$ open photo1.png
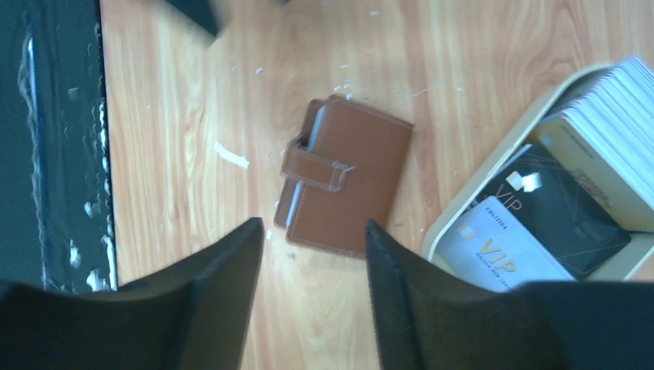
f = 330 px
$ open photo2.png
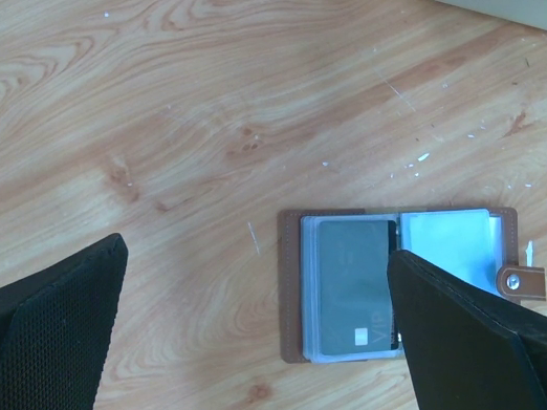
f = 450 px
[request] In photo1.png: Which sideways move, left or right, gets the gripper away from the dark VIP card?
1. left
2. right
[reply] 1.
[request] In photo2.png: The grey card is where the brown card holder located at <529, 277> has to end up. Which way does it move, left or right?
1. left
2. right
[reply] 1.
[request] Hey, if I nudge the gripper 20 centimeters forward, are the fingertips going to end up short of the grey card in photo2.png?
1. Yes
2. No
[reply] 2.
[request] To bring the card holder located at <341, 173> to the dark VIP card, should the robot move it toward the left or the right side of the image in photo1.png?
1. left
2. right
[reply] 2.
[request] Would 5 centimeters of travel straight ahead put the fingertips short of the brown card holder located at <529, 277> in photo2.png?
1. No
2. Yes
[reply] 2.
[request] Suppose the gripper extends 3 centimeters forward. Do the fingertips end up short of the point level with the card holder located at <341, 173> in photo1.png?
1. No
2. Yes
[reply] 2.
